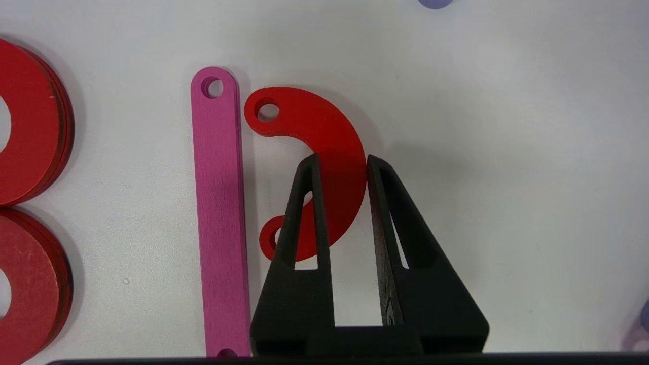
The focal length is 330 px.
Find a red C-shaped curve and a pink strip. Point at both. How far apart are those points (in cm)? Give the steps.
Red C-shaped curve: pixel (325, 124), depth ≈ 12.4 cm
Pink strip: pixel (218, 203), depth ≈ 13.7 cm
Difference across the image ≈ 5.4 cm
Depth difference = 13.7 − 12.4 = 1.3 cm
Total distance = √(difference across the image² + depth difference²) = √(5.4² + 1.3²) = 5.6 cm
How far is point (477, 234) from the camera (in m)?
0.141
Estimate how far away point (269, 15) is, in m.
0.141
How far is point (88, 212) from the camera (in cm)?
14.3
